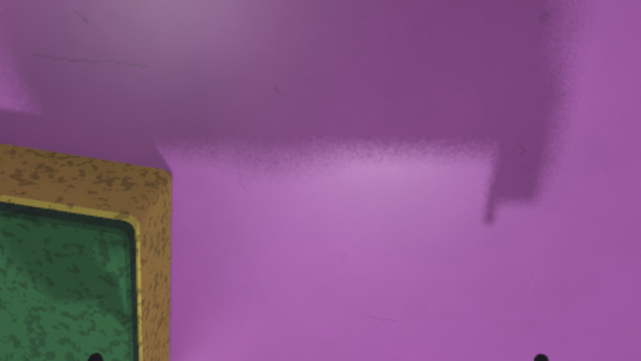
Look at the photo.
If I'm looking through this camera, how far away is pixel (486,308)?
7.3 inches
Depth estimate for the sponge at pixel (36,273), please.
5.6 inches
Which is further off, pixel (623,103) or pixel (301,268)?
pixel (301,268)
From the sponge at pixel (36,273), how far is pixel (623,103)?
7.0 inches
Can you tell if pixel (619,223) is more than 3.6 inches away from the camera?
yes
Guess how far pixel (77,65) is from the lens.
5.9 inches
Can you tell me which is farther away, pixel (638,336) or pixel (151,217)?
pixel (638,336)
